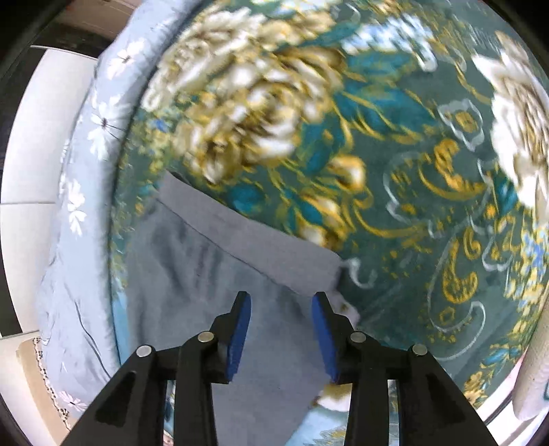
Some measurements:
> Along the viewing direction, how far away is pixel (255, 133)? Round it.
The camera is separated from pixel (255, 133) by 22 cm.
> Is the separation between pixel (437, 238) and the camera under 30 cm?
yep
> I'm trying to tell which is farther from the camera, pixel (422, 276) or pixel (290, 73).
In terms of distance to the camera, between pixel (422, 276) and pixel (290, 73) the larger belongs to pixel (290, 73).
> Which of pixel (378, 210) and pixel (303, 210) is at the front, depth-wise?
Between pixel (303, 210) and pixel (378, 210), the nearer to the camera turns out to be pixel (378, 210).
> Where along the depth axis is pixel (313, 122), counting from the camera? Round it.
The estimated depth of pixel (313, 122) from the camera is 19 cm.
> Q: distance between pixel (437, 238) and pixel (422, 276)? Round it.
The estimated distance from pixel (422, 276) to pixel (437, 238) is 4 cm.
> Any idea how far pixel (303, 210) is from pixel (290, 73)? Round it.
Pixel (303, 210) and pixel (290, 73) sit about 17 cm from each other.
